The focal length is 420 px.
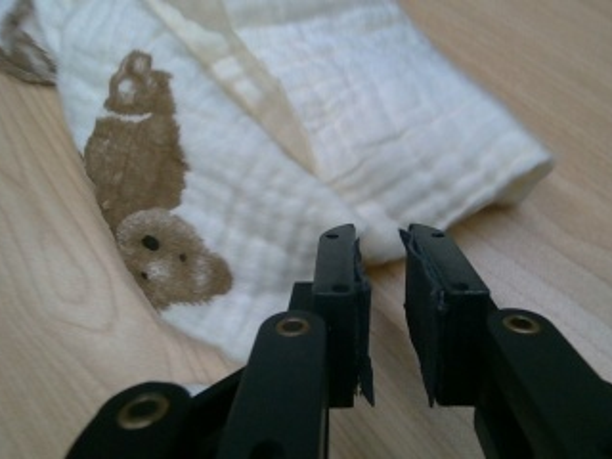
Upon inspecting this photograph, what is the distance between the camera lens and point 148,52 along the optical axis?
0.485ft

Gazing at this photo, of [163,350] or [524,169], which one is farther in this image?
[163,350]

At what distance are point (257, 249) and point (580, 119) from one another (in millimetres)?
123

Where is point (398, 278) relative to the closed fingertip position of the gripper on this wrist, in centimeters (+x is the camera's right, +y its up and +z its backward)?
(0.6, -0.7, -0.2)

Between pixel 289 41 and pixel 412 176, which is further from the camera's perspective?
pixel 289 41

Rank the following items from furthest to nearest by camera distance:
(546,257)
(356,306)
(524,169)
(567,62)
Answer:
(567,62)
(546,257)
(524,169)
(356,306)

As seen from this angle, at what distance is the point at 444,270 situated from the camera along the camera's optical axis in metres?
0.07

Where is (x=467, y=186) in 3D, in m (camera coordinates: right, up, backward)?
(0.039, 0.010, -0.096)

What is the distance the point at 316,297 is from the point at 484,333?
0.03 m

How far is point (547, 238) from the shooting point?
122 millimetres

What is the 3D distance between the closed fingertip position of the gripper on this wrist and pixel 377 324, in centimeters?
2.2

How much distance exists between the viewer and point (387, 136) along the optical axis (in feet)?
0.35

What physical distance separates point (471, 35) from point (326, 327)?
14.8cm

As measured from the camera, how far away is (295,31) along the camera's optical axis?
143mm

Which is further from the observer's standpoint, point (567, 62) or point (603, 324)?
point (567, 62)

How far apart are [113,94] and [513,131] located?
0.407 ft

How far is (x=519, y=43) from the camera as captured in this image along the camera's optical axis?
15.7 cm

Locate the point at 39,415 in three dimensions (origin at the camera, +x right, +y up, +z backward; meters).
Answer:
(-0.072, -0.051, -0.120)

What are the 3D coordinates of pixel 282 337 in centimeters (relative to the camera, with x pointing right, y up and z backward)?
(-0.3, -1.7, -6.4)

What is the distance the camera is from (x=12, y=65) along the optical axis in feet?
0.59

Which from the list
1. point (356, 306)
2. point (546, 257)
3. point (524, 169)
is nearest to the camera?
point (356, 306)

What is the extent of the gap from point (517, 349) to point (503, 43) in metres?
0.14

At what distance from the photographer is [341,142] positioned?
4.53 inches

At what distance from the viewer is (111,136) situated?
0.427 feet

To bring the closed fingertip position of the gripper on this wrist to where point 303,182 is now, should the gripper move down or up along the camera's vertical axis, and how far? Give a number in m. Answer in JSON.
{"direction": "up", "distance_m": 0.019}

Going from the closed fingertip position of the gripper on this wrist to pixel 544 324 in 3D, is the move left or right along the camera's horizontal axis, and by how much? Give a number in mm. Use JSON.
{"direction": "right", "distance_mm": 18}

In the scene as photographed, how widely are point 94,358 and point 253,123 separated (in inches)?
3.27
